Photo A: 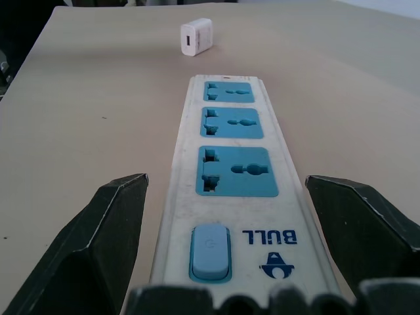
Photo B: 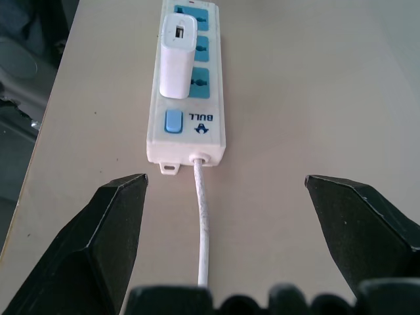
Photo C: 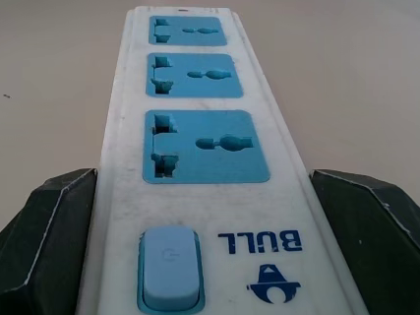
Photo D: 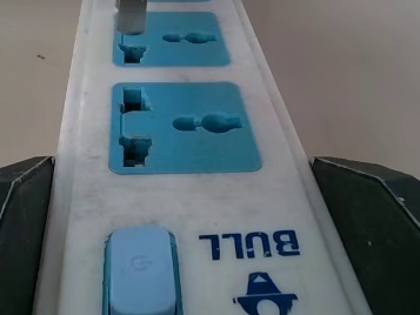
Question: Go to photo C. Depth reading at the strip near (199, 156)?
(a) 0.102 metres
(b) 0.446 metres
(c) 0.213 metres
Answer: a

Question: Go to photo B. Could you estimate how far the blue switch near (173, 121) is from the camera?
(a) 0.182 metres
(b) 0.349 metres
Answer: a

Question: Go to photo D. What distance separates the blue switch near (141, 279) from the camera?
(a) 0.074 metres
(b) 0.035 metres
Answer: a

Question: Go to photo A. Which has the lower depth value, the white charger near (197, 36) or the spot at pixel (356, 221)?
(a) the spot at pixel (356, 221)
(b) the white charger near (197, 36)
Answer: a

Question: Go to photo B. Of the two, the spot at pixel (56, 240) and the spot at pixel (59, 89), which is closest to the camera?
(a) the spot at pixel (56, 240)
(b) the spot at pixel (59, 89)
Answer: a

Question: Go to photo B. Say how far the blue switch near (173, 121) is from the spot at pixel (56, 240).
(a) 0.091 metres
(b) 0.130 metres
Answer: b

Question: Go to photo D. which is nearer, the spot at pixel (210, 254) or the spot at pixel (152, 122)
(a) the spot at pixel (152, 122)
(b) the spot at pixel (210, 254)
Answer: b

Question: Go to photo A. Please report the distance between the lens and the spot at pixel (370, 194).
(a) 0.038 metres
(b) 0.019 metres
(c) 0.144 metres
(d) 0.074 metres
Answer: d

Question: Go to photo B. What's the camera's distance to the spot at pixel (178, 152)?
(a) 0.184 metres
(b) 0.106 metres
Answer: a

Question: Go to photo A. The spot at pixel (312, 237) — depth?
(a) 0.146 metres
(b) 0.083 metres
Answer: b

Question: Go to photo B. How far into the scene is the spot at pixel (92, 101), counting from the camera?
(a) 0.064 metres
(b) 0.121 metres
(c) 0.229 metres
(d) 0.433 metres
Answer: c

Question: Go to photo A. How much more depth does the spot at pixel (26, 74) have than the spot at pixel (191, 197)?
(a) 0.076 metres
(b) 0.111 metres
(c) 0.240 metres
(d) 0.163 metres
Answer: d

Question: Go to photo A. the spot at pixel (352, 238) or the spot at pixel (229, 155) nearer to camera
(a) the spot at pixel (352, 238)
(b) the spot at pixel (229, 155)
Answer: a

